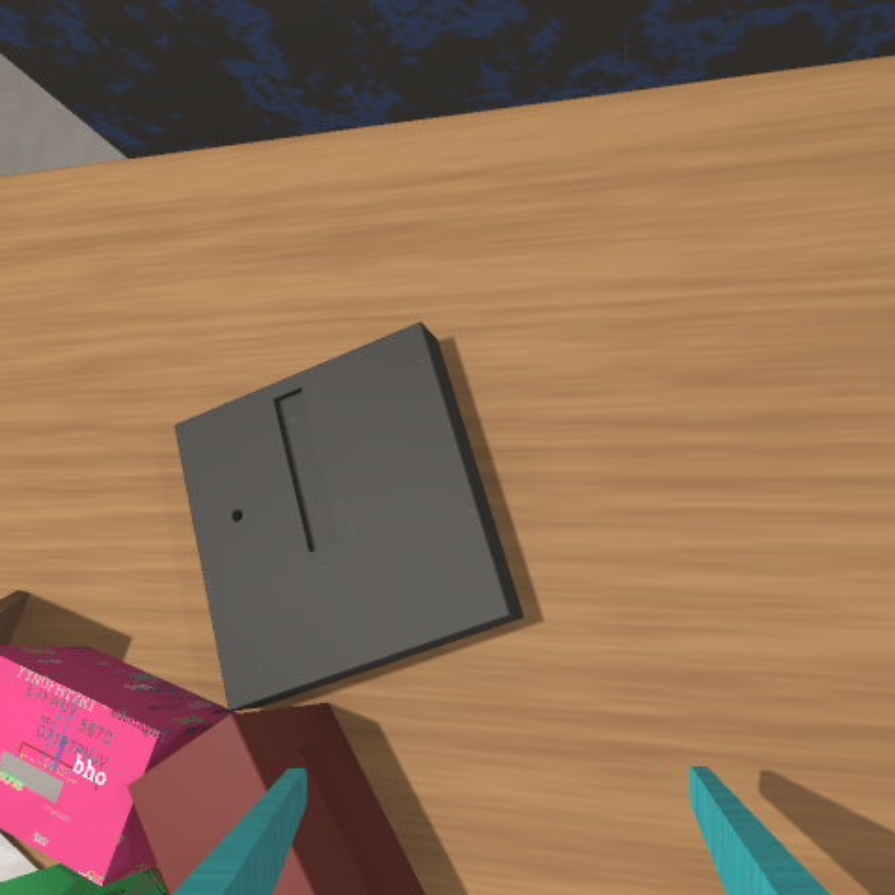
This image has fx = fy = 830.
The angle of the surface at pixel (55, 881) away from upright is 0°.
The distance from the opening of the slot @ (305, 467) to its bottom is 0.4 cm.
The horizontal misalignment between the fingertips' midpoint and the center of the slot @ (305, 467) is 15.3 cm.
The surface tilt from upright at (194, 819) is 90°.
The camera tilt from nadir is 23°.
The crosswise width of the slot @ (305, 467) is 1.3 cm.
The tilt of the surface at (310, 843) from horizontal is 90°.
